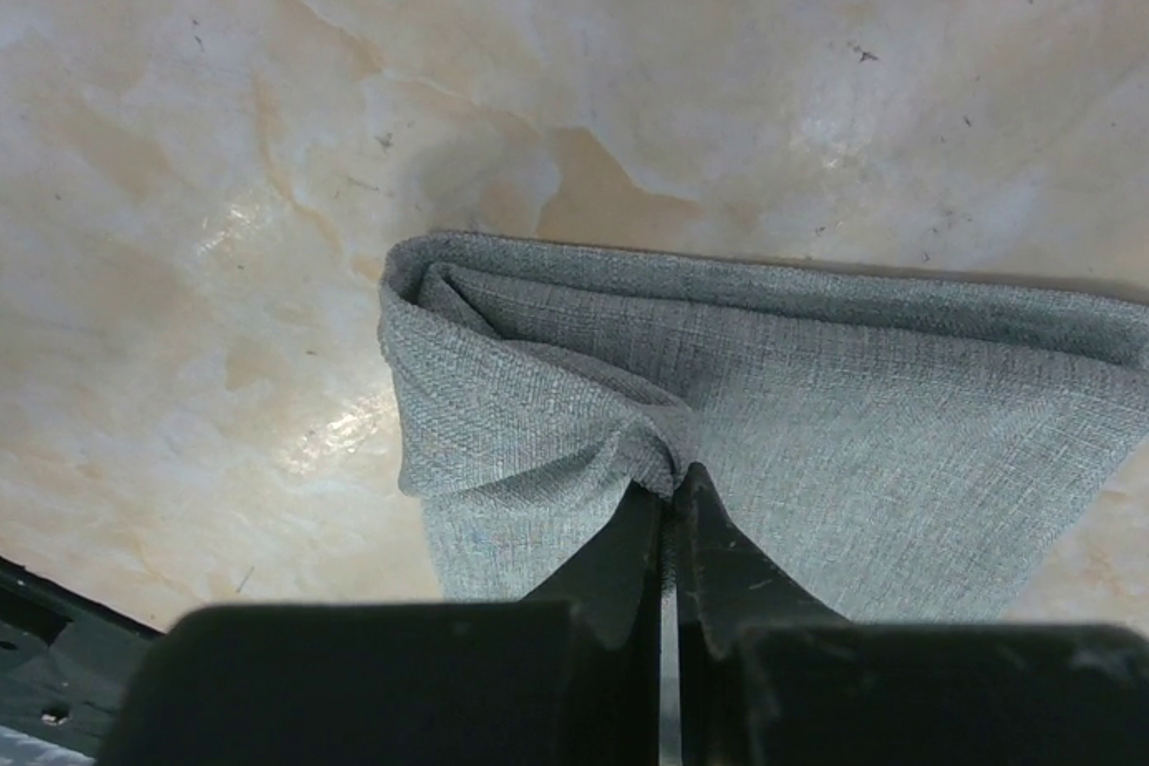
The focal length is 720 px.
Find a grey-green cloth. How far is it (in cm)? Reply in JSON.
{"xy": [912, 415], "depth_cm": 16.8}
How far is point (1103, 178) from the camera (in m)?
0.136
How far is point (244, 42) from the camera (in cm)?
12.4
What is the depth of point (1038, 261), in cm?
14.9
